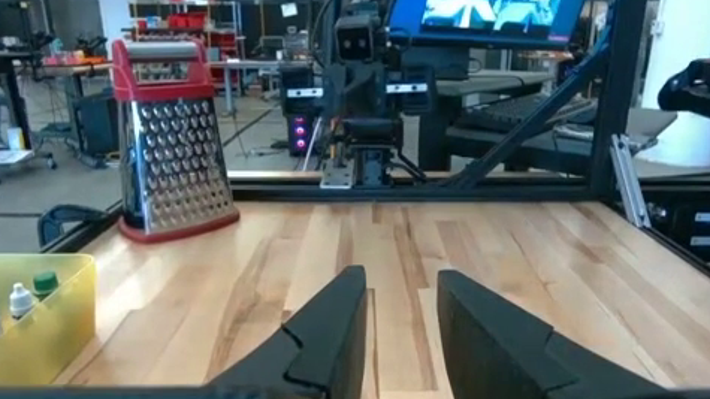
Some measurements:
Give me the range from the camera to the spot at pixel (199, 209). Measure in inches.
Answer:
19.3 in
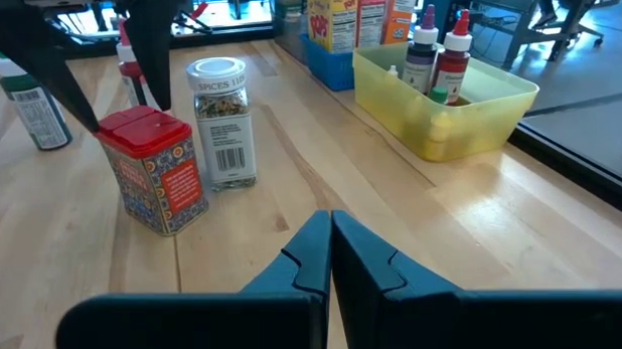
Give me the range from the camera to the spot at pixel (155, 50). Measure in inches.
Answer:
8.8 in
